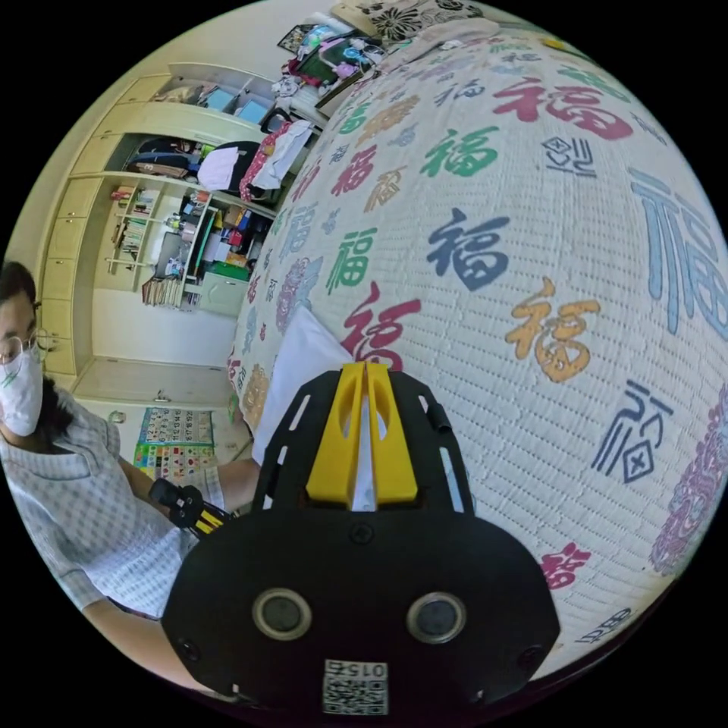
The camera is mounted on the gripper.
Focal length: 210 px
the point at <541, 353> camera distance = 114 mm
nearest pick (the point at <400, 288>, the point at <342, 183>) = The point at <400, 288>
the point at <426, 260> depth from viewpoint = 183 mm
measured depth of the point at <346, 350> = 254 mm
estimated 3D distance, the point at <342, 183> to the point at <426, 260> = 315 mm
